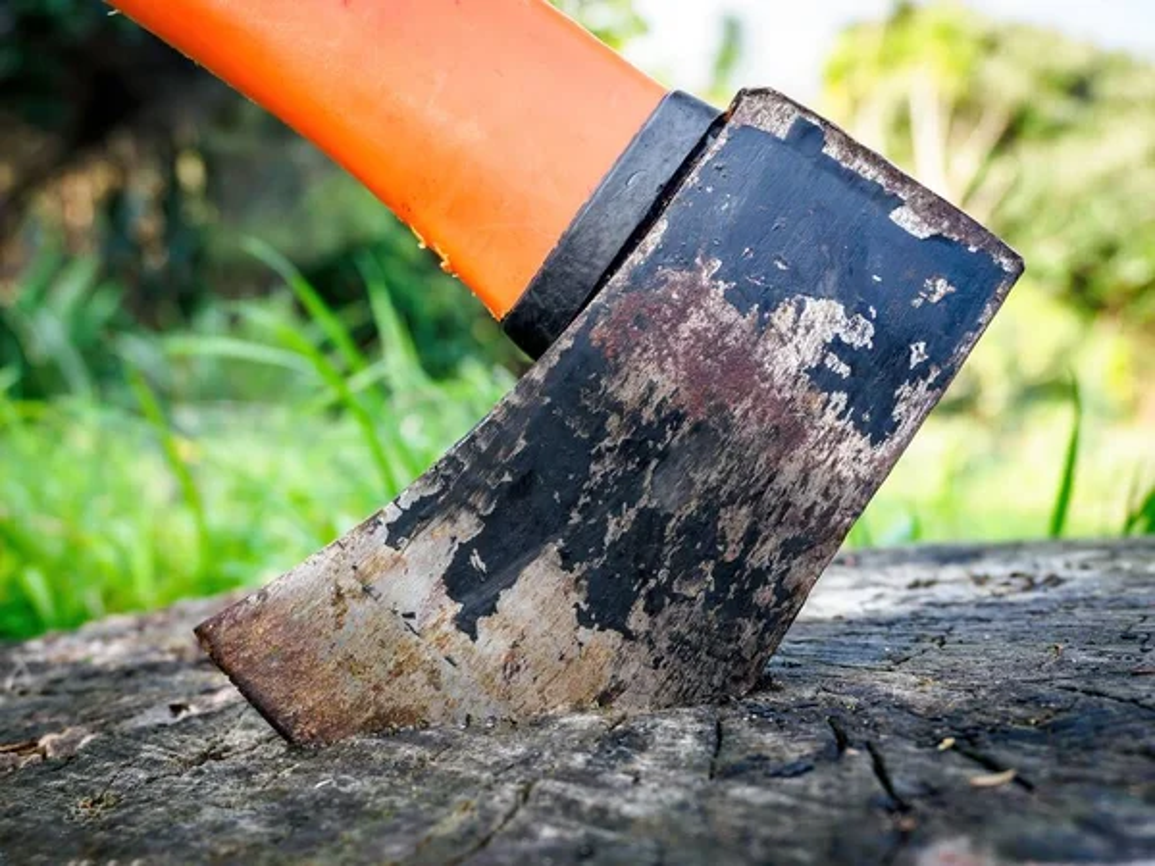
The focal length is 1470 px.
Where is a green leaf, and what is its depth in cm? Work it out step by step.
Pixel: (1067, 466)
Edges: (1057, 537), (1073, 376)
Span in pixels = sqrt((1073 - 1057)**2 + (537 - 376)**2) = 162 px
Real span ~ 6.0 cm
Depth = focal length * real span / span in pixels = 1470 * 6.0 / 162 = 54.4 cm
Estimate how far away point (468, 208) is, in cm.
36.3
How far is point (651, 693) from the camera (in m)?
0.34
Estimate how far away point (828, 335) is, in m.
0.34
